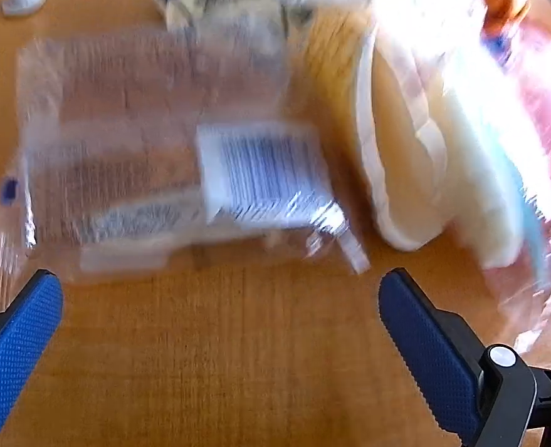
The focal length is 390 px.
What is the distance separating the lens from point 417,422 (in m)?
0.130

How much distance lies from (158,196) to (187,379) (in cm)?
6.3

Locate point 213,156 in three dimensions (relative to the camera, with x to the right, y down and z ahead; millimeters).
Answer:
(-19, -21, 118)

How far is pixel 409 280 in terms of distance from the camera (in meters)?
0.106

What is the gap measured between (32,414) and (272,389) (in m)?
0.085

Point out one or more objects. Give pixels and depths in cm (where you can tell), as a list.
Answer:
- clear plastic package (158, 146)
- printed wrapper (220, 5): 19.7 cm
- tabletop (220, 402): 12.2 cm
- paper bowl (384, 152): 13.4 cm

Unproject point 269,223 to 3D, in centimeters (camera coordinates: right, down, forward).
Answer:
(-0.2, 0.0, 12.1)

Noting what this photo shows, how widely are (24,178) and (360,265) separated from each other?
13.2 centimetres

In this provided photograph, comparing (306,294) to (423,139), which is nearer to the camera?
(423,139)

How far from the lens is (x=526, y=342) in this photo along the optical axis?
0.506 feet

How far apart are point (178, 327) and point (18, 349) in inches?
2.43

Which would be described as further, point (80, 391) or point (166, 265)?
point (166, 265)

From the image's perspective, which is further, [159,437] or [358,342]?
[358,342]

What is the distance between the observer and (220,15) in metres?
0.192

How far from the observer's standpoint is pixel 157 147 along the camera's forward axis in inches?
4.59

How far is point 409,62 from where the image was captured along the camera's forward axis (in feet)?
0.404

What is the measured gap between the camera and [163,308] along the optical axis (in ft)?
0.437

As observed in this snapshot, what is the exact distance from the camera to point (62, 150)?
11.3 cm
